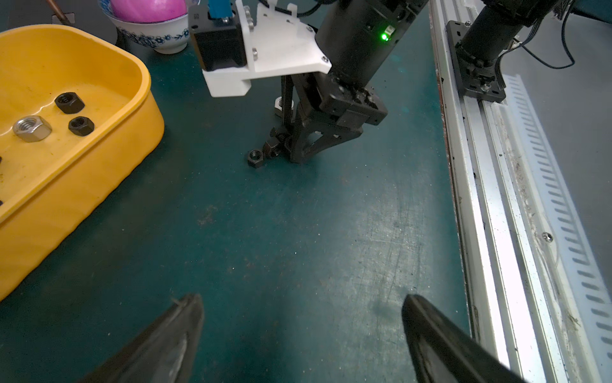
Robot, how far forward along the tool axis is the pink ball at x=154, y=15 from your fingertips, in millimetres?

234mm.

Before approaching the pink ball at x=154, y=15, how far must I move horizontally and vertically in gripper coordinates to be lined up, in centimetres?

Left 16.7cm, up 14.0cm.

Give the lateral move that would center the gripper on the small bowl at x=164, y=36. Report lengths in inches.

Left 6.7in.

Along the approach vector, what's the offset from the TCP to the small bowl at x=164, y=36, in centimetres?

25.0cm.

